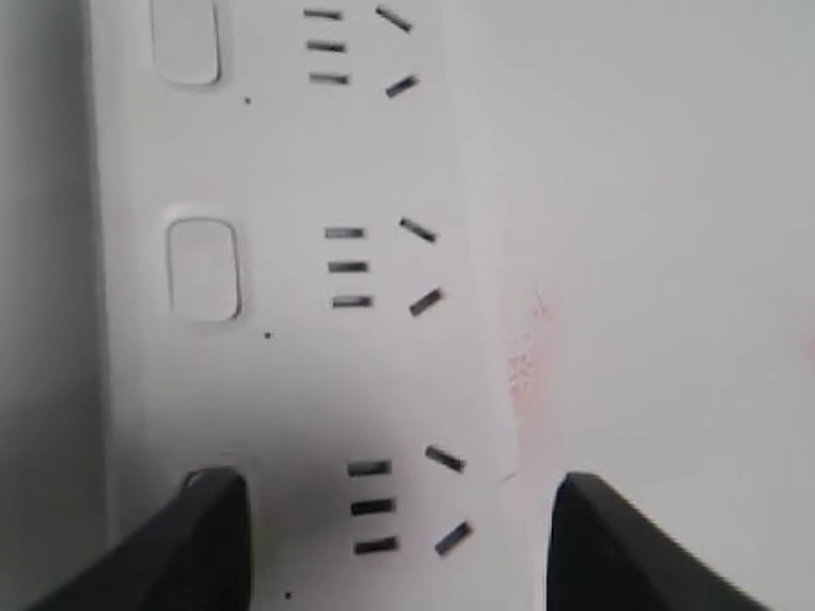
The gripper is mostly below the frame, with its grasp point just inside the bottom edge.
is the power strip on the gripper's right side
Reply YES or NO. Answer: NO
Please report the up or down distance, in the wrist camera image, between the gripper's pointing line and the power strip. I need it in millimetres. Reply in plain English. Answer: It's 18 millimetres up.
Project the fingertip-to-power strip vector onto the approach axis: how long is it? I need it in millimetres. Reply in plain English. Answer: Something like 43 millimetres.
